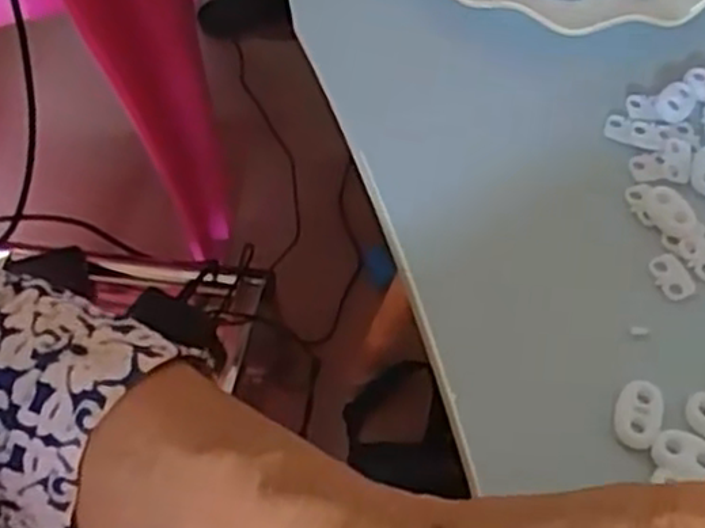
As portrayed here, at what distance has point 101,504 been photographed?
284mm

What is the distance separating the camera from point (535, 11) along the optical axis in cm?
35.2

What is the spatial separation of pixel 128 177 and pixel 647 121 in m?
1.061

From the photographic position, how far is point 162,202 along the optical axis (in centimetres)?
133.2

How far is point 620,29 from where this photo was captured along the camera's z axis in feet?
1.128

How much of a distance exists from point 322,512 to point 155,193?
44.05 inches

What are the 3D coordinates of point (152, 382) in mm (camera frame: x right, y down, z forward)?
(-61, 36, 290)

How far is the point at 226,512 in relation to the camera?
10.10 inches

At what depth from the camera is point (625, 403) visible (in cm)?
28.3

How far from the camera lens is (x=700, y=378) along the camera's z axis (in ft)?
0.944

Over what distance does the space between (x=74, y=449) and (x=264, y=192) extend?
100.7cm

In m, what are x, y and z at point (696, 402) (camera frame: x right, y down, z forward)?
(0.113, 0.046, 0.281)

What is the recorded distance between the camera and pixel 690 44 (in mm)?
357

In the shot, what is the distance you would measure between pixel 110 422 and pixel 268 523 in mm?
63

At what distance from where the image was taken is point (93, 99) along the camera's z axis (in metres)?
1.235

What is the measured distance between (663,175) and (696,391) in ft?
0.298

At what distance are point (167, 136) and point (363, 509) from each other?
849mm

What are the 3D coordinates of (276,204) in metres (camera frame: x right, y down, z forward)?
(-0.106, -0.088, 1.276)
